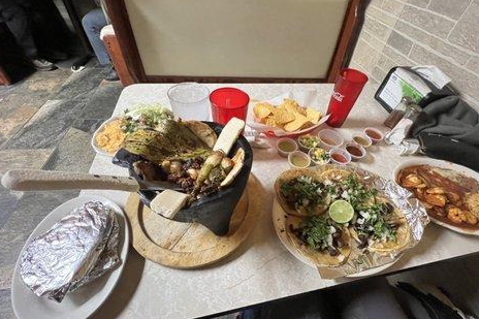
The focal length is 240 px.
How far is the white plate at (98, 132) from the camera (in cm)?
67.4
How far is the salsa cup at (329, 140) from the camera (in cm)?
81.3
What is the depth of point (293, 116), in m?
0.798
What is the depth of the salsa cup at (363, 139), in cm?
81.6
